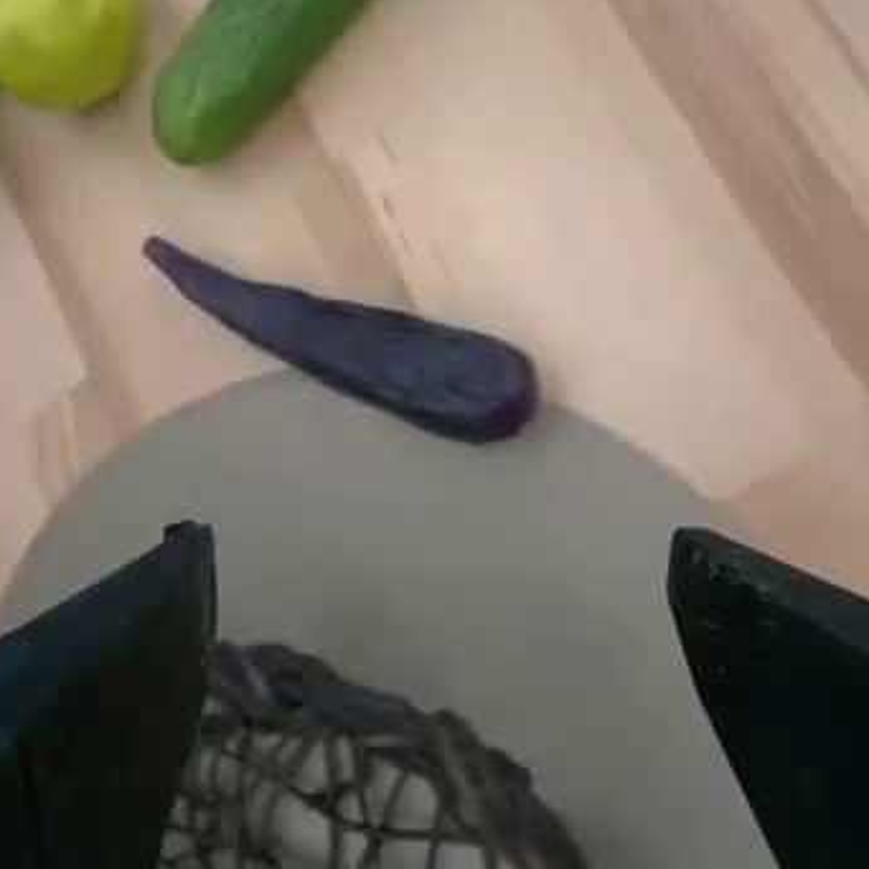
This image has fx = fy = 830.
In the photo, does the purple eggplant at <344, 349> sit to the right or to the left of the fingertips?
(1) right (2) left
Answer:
(2)
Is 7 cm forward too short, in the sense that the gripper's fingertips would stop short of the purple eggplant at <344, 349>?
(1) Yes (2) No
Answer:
(1)
